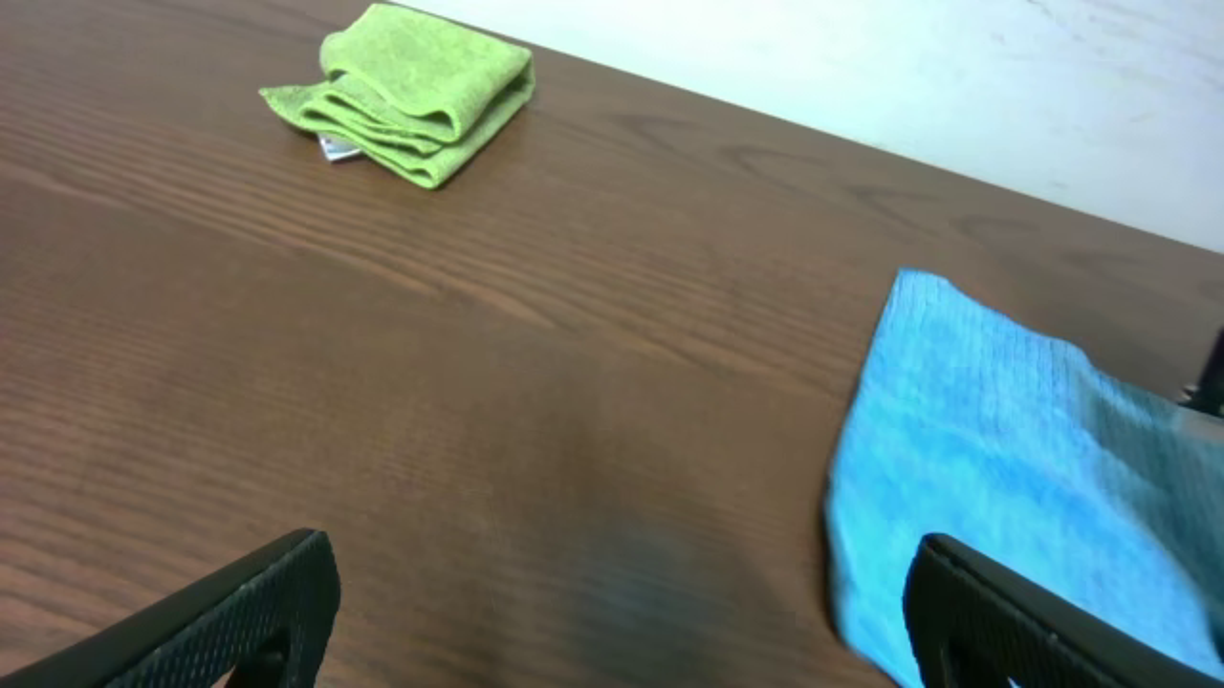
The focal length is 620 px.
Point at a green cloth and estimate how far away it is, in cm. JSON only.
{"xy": [427, 86], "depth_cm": 38.9}
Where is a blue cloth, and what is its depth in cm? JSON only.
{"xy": [1008, 451], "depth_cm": 33.4}
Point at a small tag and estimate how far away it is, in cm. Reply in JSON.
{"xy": [337, 150], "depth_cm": 36.6}
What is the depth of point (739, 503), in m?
0.272
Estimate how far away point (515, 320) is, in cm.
31.5
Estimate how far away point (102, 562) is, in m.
0.197
